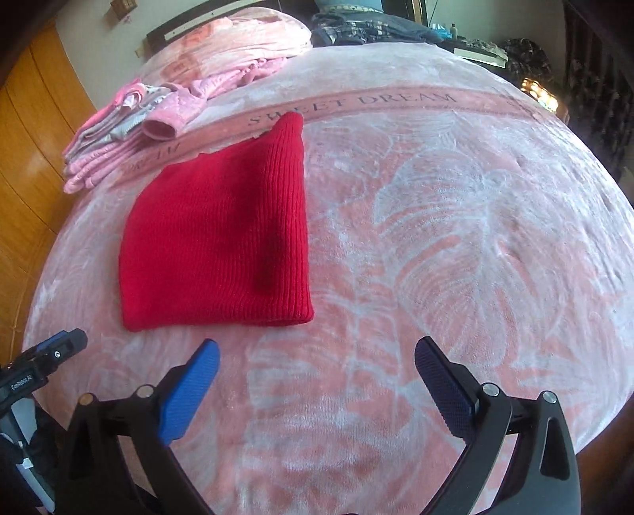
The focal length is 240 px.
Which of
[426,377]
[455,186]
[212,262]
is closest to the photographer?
[426,377]

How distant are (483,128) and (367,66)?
43.5 cm

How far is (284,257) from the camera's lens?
0.608 feet

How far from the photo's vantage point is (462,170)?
239mm

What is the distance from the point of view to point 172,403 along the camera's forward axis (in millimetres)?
63

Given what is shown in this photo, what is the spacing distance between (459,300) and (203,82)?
34.14 inches

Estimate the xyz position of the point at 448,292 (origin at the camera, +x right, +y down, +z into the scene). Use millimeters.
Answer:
(107, 18, 177)

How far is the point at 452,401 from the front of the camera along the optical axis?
7.1cm

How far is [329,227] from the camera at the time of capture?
0.756 feet

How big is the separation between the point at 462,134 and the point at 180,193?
39.5 cm

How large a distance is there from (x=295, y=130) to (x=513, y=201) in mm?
272

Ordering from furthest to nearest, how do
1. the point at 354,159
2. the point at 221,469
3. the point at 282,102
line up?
the point at 282,102 → the point at 354,159 → the point at 221,469

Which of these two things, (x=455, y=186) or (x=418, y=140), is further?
(x=418, y=140)

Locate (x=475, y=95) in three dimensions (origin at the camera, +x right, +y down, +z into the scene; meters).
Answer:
(0.363, -0.403, 0.359)

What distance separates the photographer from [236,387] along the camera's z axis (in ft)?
0.556

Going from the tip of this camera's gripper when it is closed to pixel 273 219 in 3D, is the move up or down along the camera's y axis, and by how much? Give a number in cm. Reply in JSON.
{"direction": "up", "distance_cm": 7.9}

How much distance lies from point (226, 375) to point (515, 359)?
233 mm

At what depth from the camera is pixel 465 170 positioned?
0.787ft

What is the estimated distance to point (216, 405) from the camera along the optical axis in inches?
6.45

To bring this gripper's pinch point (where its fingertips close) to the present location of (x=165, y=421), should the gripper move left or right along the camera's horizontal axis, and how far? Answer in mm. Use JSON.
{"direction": "left", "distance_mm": 48}

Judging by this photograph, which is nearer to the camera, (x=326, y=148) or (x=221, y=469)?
(x=221, y=469)

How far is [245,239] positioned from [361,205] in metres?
0.119

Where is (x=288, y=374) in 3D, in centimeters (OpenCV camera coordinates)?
(-2.2, 7.7, 16.9)

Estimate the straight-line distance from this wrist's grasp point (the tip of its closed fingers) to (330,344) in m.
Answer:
0.051

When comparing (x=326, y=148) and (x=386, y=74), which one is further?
(x=386, y=74)

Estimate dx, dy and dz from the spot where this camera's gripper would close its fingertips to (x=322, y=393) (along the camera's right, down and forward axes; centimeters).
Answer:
(0.3, 5.1, 2.9)

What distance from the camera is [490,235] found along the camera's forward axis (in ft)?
0.631
